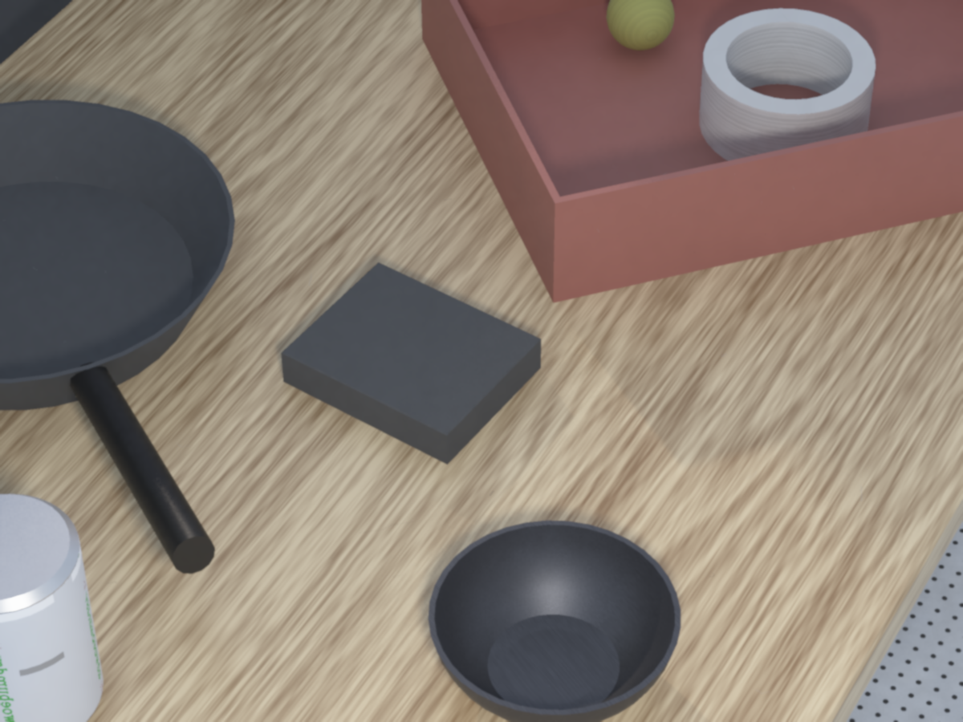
What's the z-distance of pixel 887,253 from the camera? Roughly is fine. Tell me briefly. Roughly 1.5 metres.
Straight-line distance, the box near 412,362 to the bowl near 554,622? Roughly is fine. Tell me briefly. Roughly 0.2 metres in a straight line.
What's the depth of the box near 412,362 in this frame? Roughly is fine. Tell me briefly. Estimated at 1.4 metres.
Tell me the distance from the camera to the bowl near 554,622. Roughly is fine. Tell me briefly. 1.3 metres.
